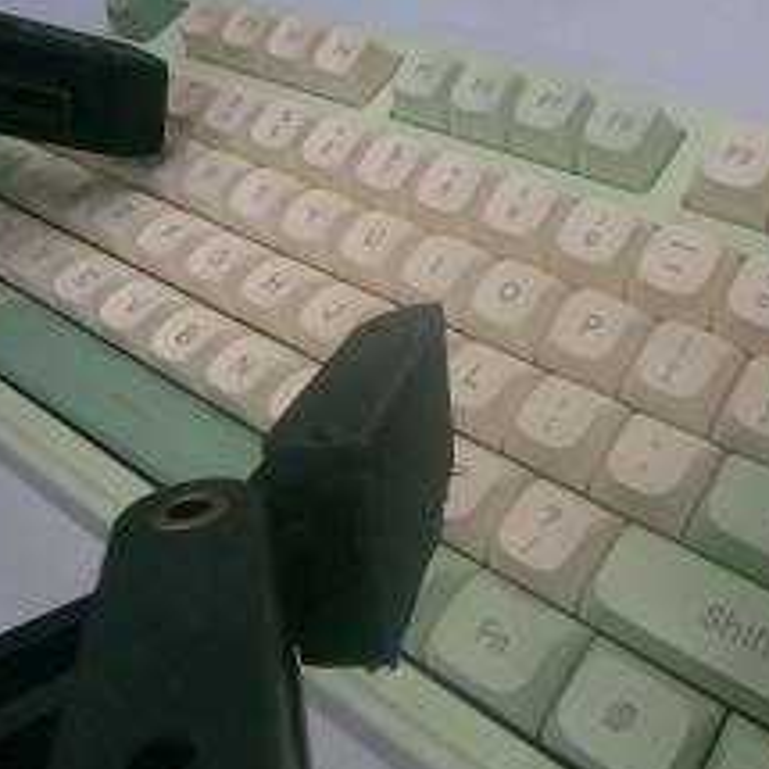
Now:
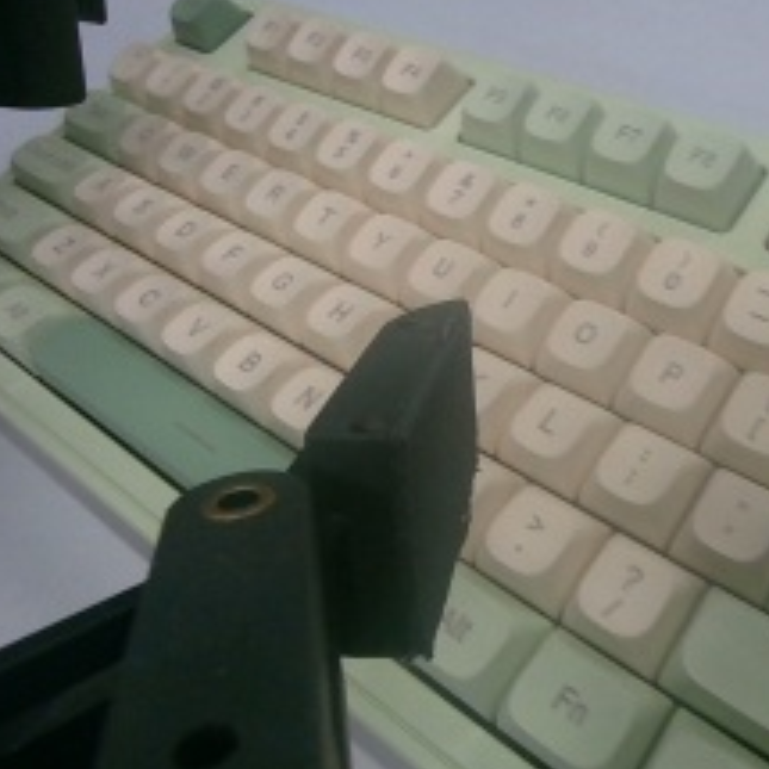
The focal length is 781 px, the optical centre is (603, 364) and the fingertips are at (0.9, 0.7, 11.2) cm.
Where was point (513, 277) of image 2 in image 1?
[439, 242]
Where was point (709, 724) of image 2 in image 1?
[622, 647]
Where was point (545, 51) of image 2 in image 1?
[469, 24]
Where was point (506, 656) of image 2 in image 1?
[431, 595]
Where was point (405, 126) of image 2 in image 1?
[338, 105]
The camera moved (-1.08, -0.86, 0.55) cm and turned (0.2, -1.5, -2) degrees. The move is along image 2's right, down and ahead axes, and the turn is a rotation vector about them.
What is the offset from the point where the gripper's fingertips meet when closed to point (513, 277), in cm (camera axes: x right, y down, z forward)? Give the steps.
Match in image 1: (439, 242)
Lens distortion: small
Without the rotation = (439, 242) rotated by (-0.2, 1.5, 2) degrees = (465, 240)
Shift in x = 465 − 513 = -48 px
Pixels from centre = 465 − 603 = -138 px
Depth = (focal length × move right − pixels from centre × move ahead) ÷ shift = (781 × (-1.08) − (-138) × 0.55) ÷ (-48) = (-843.48 − (-75.9)) ÷ (-48) = -767.58 ÷ (-48) = 16.0 cm
Right of the camera = (x − centre x) × depth ÷ focal length = (513 − 603) × 16.0 ÷ 781 = -1.8 cm
Down from the camera = (y − centre y) × depth ÷ focal length = (277 − 364) × 16.0 ÷ 781 = -1.8 cm
Offset = (right, down, depth) − fingertips = (-1.8, -1.8, 16.0) − (0.9, 0.7, 11.2) = (-2.7, -2.5, 4.8) cm
Is that point where the fingertips would close? no
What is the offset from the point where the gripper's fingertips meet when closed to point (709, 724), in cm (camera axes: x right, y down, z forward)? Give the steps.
Match in image 1: (622, 647)
Lens distortion: small
Without the rotation = (622, 647) rotated by (-0.2, 1.5, 2) degrees = (633, 651)
Shift in x = 633 − 709 = -76 px
Pixels from centre = 633 − 603 = 30 px
Depth = (focal length × move right − pixels from centre × move ahead) ÷ shift = (781 × (-1.08) − 30 × 0.55) ÷ (-76) = (-843.48 − 16.5) ÷ (-76) = -859.98 ÷ (-76) = 11.3 cm
Right of the camera = (x − centre x) × depth ÷ focal length = (709 − 603) × 11.3 ÷ 781 = 1.5 cm
Down from the camera = (y − centre y) × depth ÷ focal length = (724 − 364) × 11.3 ÷ 781 = 5.2 cm
Offset = (right, down, depth) − fingertips = (1.5, 5.2, 11.3) − (0.9, 0.7, 11.2) = (0.6, 4.5, 0.1) cm
Is that point where the fingertips would close? no
